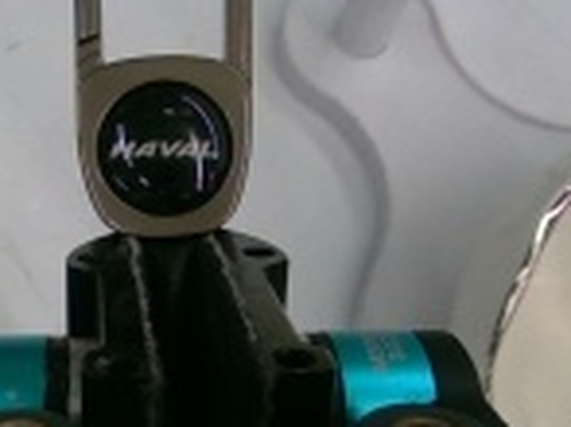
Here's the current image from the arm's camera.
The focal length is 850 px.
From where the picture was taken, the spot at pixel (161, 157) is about 106 mm away.
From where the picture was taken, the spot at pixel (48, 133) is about 315 mm away.
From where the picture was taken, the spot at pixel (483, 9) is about 350 mm away.
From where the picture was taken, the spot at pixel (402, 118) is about 327 mm away.
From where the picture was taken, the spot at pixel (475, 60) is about 340 mm away.
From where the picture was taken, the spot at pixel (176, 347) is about 97 mm away.
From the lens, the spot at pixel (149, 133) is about 105 mm away.
